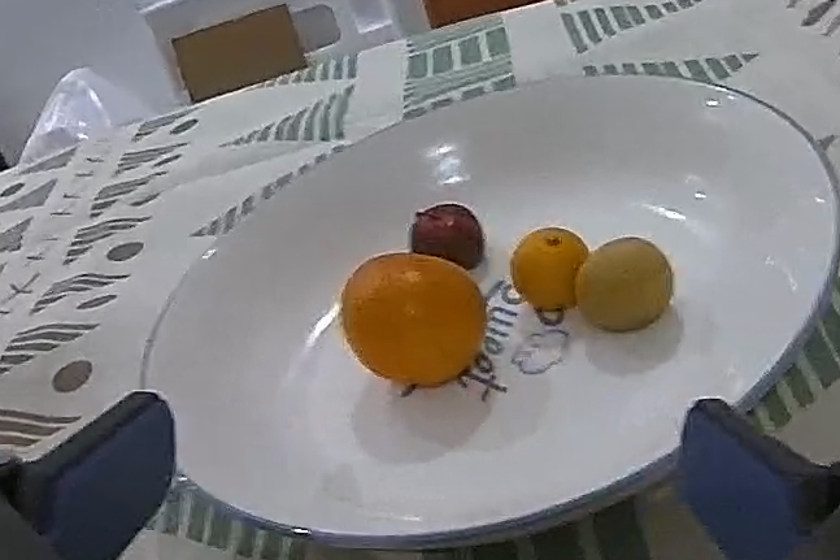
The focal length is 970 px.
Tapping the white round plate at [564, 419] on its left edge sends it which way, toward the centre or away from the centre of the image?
away from the centre
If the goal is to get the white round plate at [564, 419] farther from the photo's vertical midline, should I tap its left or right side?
left
